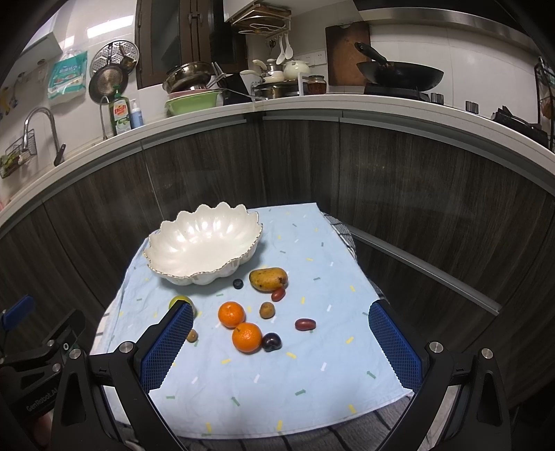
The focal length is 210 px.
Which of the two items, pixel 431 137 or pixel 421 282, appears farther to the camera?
pixel 421 282

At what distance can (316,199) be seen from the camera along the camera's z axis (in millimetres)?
696

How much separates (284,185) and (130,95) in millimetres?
971

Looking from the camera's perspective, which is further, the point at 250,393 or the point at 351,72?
the point at 351,72

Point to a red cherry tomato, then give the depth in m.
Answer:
(278, 294), 0.372 m

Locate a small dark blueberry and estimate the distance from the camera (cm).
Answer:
(238, 284), 40.4 cm

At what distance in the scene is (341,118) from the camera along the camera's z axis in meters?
0.479

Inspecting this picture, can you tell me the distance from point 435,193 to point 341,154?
0.888 feet

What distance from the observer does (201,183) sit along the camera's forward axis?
71.0 cm

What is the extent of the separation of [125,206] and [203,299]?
1.460 feet

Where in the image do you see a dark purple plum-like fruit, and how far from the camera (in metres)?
(271, 341), 0.285 metres

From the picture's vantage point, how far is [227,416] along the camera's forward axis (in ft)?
0.670

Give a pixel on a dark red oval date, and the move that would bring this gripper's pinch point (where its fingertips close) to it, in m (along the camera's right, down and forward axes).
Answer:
(305, 324), offset (0.039, 0.097, 0.184)

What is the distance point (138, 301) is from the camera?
37.4 cm

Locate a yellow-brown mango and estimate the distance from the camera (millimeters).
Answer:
(267, 279), 379 millimeters

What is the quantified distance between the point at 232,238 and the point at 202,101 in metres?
0.735

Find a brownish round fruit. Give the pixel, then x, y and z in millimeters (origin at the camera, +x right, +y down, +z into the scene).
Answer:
[267, 309], at (-21, 116, 338)

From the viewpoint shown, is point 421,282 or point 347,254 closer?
point 347,254

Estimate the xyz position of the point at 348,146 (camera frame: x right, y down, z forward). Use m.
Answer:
(0.180, -0.244, 0.508)

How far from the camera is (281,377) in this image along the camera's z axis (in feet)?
0.827

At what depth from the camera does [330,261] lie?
0.441 metres

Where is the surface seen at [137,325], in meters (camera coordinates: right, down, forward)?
(-0.278, 0.169, 0.322)

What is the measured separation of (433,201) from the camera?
15.24 inches
